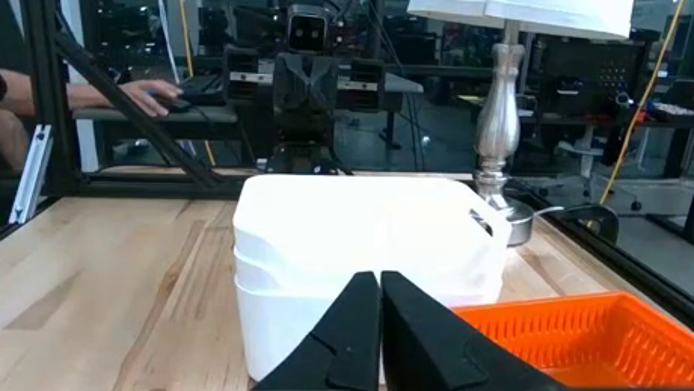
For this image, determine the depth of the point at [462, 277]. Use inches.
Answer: 13.4 inches or so.
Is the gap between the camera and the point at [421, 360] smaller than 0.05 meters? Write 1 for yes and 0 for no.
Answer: 0
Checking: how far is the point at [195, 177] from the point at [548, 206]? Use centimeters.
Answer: Close to 54.0 centimeters.
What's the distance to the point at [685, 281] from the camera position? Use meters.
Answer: Depth: 2.370 meters.
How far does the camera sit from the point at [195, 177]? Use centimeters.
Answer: About 73.9 centimeters from the camera.
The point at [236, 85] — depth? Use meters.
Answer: That's 0.560 meters.
